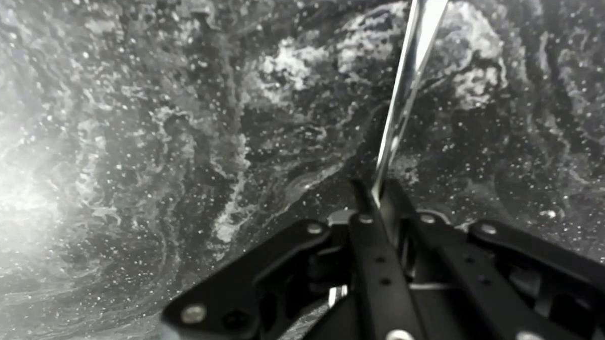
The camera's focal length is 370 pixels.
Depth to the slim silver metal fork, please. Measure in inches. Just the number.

5.8

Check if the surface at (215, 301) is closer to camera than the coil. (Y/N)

not found

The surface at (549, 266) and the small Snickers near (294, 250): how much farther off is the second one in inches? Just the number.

can't see any small Snickers

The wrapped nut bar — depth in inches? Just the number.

not in view

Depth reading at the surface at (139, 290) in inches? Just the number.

9.0

